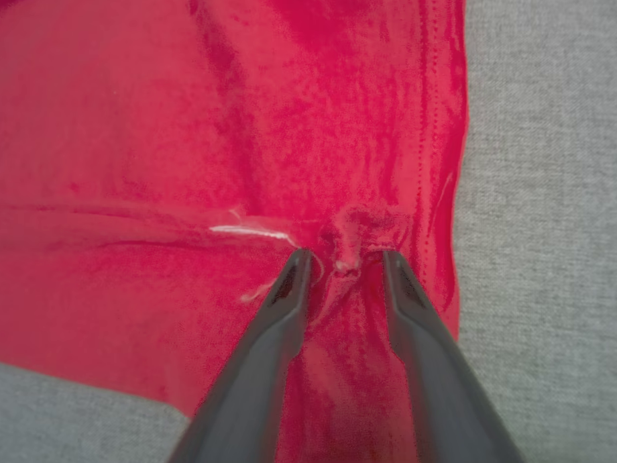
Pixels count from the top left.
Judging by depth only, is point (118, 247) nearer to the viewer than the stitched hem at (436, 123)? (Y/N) N
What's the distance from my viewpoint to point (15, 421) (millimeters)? 142 millimeters
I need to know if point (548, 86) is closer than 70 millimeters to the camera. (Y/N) N
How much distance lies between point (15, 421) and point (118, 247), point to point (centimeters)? 8.5 centimeters
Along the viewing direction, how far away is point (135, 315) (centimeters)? 13.7 centimeters
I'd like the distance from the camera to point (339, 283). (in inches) 4.4 inches
